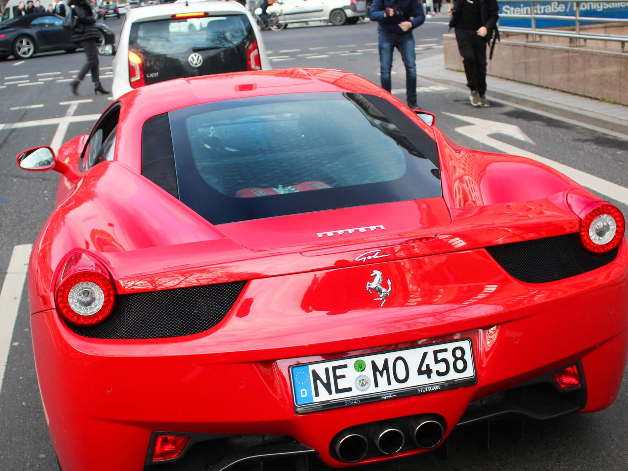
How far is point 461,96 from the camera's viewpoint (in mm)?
12793

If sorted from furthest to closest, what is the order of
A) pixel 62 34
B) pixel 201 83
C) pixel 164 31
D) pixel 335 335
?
1. pixel 62 34
2. pixel 164 31
3. pixel 201 83
4. pixel 335 335

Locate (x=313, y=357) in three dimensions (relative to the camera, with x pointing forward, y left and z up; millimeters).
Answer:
(2174, 3, -334)

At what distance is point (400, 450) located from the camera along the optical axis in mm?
2330

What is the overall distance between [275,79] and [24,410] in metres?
1.87

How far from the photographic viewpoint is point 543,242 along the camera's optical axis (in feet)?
8.08

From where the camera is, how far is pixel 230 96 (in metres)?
3.44

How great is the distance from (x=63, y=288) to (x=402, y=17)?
9568 millimetres

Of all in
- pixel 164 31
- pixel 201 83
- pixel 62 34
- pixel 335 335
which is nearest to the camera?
pixel 335 335

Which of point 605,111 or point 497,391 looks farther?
point 605,111

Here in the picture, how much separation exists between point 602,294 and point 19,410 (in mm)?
2479

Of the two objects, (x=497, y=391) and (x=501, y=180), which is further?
(x=501, y=180)

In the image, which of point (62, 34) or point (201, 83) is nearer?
point (201, 83)

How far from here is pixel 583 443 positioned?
288 cm

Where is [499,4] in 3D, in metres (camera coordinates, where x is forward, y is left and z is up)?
(14.66, -3.38, 4.21)

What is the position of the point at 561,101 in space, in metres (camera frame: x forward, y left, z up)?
(11.08, -3.42, 1.85)

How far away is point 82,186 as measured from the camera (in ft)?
10.2

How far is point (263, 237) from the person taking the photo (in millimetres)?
2448

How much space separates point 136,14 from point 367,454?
7.76 metres

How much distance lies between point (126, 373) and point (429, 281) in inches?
34.7

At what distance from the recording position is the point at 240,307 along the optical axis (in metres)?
2.20

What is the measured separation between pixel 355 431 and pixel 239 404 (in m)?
0.35

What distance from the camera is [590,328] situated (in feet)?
8.11
